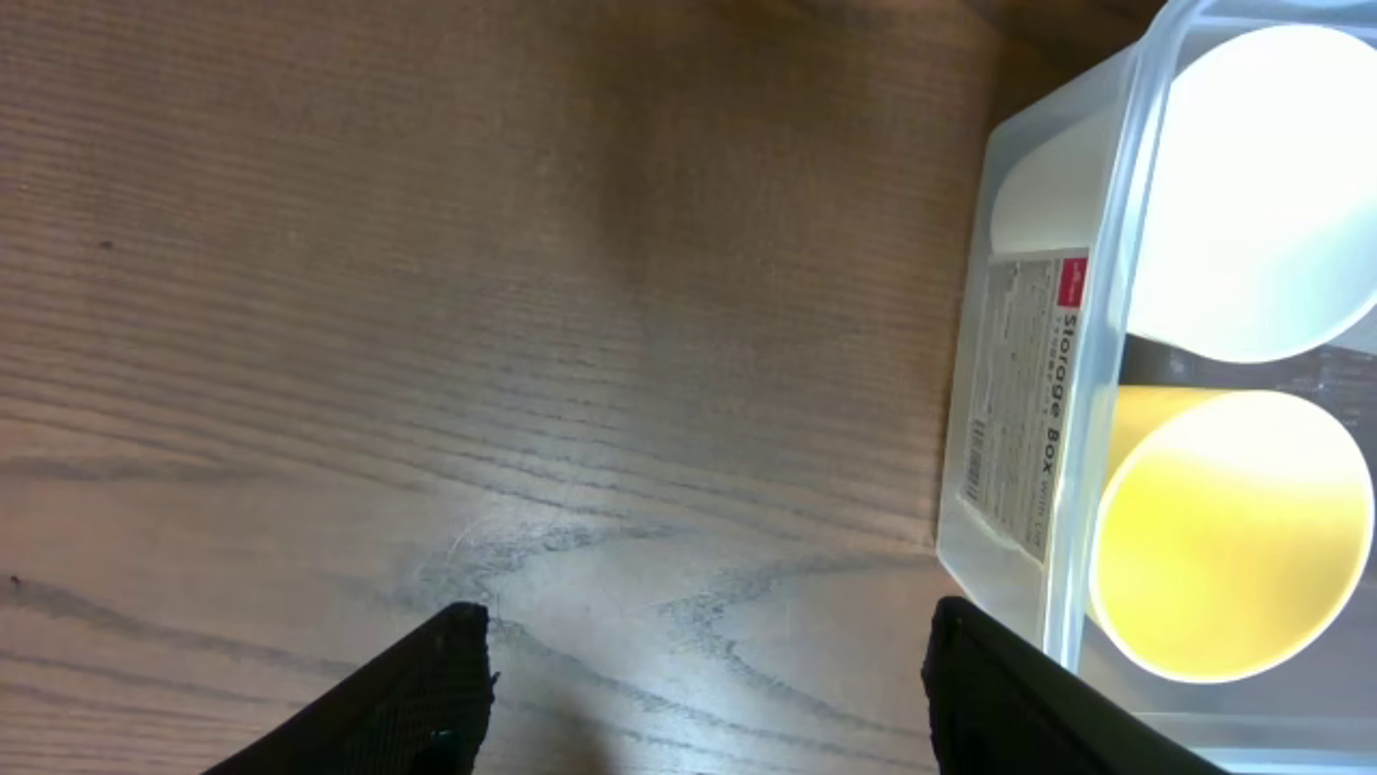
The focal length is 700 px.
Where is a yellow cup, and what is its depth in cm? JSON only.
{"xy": [1236, 504], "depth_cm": 20.4}
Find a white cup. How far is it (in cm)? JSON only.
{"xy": [1255, 283], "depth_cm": 17.9}
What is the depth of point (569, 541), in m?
0.256
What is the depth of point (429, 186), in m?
0.233
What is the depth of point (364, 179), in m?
0.231
